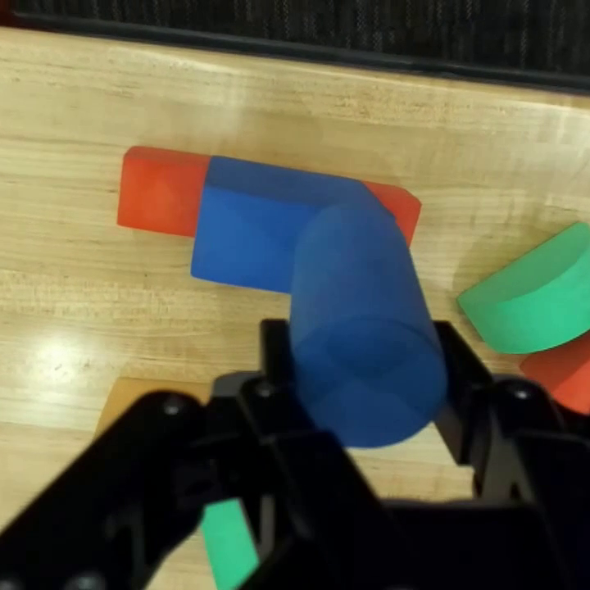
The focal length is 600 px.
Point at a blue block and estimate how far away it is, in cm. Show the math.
Position in the image: (367, 349)
Edge pixels: (291, 339), (427, 312)
Apparent span = √((427 − 291)² + (339 − 312)²) = 139 px
True span ≈ 3.4 cm
Distance = focal length × true span / apparent span = 600 × 3.4 / 139 = 14.7 cm
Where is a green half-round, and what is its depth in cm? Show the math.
Position in the image: (538, 304)
Edge pixels: (519, 258), (570, 339)
Apparent span = √((570 − 519)² + (339 − 258)²) = 96 px
True span ≈ 5.2 cm
Distance = focal length × true span / apparent span = 600 × 5.2 / 96 = 32.5 cm
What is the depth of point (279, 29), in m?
1.24
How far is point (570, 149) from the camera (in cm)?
32.3
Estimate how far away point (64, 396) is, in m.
0.38
